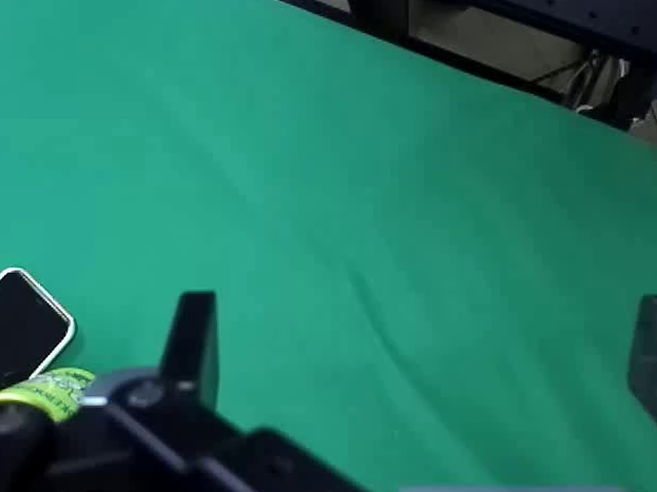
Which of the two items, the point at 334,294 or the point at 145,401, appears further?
the point at 334,294

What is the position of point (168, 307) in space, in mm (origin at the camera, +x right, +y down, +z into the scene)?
(-122, 46, 580)

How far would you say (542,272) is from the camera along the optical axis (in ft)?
1.817

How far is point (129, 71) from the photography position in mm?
580

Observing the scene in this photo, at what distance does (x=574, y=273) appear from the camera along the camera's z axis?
21.72 inches

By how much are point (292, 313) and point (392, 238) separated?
0.301 feet

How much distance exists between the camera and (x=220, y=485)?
0.089m

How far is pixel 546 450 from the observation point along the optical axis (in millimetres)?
555

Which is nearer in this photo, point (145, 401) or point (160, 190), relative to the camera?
point (145, 401)

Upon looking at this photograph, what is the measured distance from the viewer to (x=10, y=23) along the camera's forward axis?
0.588m

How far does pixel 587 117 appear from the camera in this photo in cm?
55.5

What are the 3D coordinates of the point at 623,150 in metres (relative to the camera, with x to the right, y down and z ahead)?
(0.203, -0.067, 0.547)

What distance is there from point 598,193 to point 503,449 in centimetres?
19.2

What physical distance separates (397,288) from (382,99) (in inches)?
5.40

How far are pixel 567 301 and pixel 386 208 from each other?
0.142 metres

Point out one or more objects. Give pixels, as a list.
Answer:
- cup (53, 393)

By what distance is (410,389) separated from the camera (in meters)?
0.564
